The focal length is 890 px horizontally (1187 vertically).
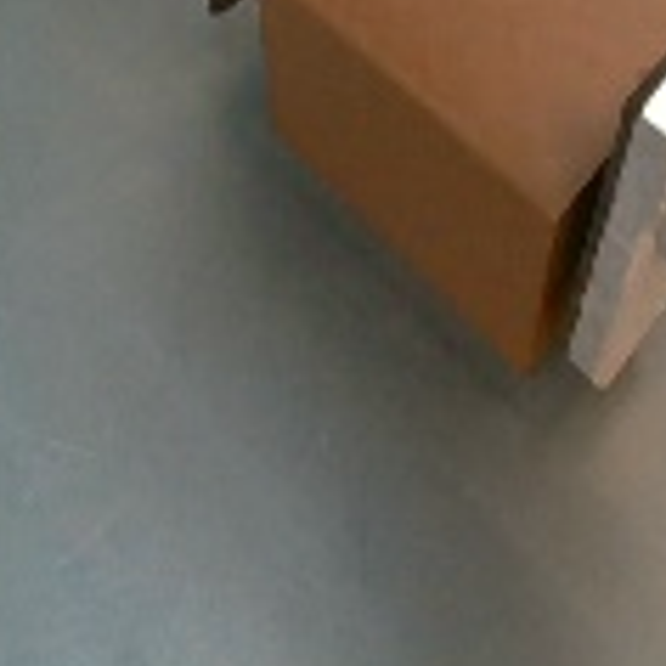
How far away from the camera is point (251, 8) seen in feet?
0.591

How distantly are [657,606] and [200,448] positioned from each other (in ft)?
0.225

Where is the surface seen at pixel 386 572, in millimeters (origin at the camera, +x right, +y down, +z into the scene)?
(8, 26, 127)

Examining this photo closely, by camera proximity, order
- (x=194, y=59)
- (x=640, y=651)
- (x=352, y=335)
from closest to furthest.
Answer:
(x=640, y=651) < (x=352, y=335) < (x=194, y=59)

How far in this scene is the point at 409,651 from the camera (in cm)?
12.2

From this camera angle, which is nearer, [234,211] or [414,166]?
[414,166]

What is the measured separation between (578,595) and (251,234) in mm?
70

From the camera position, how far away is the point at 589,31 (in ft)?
0.426

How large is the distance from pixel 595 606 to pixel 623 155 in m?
0.047

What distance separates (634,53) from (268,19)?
2.30 inches

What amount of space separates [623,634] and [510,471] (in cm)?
2.4

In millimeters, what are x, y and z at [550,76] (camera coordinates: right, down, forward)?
(31, -28, 126)

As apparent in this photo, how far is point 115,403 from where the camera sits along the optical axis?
0.461 ft

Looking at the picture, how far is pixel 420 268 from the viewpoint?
148 millimetres

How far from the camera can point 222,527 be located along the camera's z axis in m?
0.131

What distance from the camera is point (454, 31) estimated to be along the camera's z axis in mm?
131

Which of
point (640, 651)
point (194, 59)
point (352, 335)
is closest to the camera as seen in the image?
point (640, 651)

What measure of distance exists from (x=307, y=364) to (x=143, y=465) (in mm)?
28

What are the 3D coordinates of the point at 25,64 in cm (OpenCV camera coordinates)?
(-6.1, -4.0, 17.5)

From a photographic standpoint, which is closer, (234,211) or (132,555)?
(132,555)

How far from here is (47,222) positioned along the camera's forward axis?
157 mm

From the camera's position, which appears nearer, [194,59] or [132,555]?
[132,555]

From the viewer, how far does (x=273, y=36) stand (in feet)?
0.480
